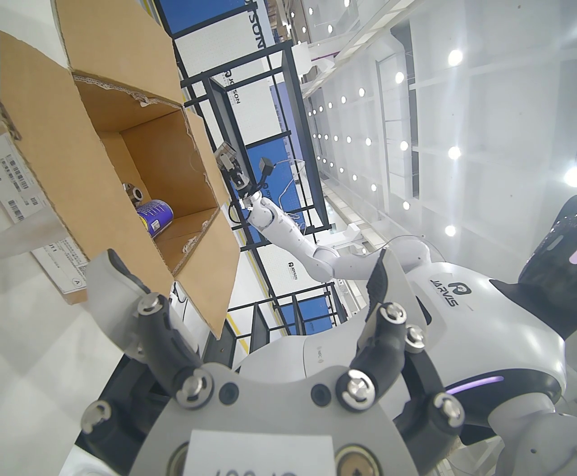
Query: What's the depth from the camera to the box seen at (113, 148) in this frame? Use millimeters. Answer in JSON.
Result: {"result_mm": 428}
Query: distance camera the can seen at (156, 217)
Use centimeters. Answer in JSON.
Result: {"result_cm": 41.2}
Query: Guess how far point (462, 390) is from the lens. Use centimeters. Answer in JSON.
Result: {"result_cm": 28.0}
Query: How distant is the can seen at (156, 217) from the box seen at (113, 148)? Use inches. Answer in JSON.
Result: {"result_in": 7.1}
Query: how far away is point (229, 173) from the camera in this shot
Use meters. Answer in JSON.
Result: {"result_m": 0.665}
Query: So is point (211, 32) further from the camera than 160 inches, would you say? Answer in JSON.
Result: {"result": false}
